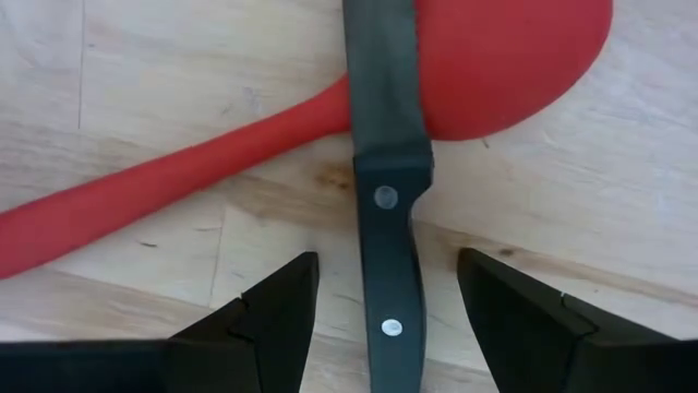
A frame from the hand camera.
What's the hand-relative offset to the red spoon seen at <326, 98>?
Left 1.6 centimeters, up 4.9 centimeters, back 0.7 centimeters.

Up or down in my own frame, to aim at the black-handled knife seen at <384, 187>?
Up.

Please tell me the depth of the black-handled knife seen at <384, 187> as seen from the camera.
8.4 centimeters.

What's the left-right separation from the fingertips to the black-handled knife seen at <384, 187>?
Left 0.2 centimeters.

